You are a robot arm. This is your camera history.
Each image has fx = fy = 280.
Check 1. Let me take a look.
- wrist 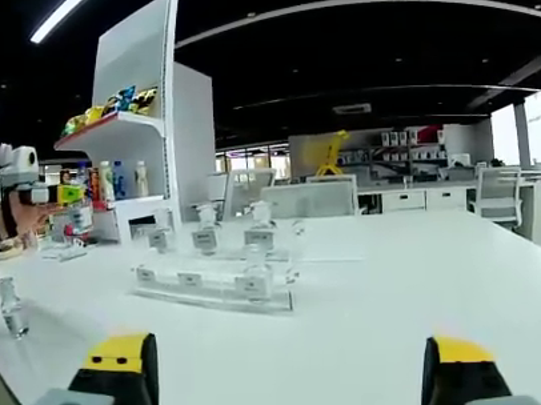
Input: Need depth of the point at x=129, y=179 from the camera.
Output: Roughly 1.31 m.
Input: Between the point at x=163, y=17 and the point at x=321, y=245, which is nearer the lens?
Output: The point at x=321, y=245 is nearer.
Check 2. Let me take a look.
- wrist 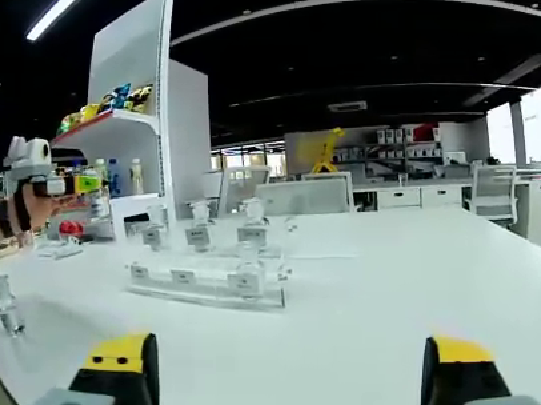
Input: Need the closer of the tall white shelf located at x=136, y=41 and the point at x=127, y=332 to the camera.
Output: The point at x=127, y=332 is nearer.
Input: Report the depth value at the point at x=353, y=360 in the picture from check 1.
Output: Roughly 0.26 m from the viewpoint.
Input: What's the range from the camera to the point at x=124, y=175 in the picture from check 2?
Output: The camera is 1.33 m from the point at x=124, y=175 in the picture from check 2.
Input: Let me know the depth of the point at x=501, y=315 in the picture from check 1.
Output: 0.25 m, roughly.
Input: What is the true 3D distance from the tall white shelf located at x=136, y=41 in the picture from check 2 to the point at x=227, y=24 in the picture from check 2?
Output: Estimated: 1.81 m.
